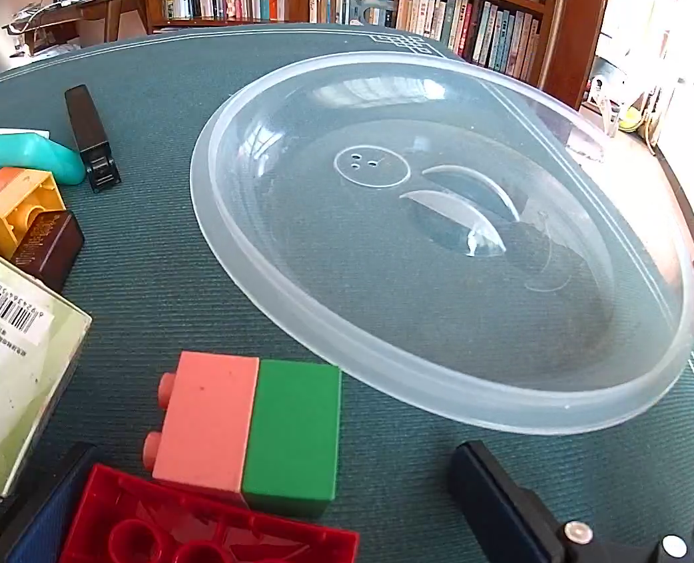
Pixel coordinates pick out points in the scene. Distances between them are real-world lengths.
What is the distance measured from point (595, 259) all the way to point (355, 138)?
0.14m

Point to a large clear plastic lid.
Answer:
[445, 234]

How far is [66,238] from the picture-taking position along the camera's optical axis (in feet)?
0.44

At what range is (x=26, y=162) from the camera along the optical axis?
0.14m

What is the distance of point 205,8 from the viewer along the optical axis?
1368 millimetres

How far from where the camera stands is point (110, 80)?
28.5 cm

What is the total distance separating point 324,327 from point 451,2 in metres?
1.27

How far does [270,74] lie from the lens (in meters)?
0.19

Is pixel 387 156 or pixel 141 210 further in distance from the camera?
pixel 387 156

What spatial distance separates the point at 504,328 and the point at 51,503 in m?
0.15

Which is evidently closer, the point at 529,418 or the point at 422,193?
the point at 529,418

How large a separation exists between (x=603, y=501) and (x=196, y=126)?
26.7 centimetres

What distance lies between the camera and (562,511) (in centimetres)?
10.0

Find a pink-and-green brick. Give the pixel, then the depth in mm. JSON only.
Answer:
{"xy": [252, 427], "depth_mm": 80}

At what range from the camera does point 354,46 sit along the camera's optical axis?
1.269ft

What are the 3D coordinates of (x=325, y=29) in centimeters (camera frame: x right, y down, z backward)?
(-1.3, -31.3, -43.8)

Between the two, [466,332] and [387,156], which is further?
[387,156]

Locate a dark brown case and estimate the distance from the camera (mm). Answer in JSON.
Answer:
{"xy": [49, 247], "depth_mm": 124}

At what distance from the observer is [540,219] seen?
0.19m

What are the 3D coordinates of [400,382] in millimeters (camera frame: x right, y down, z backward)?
(12, 22, -88)
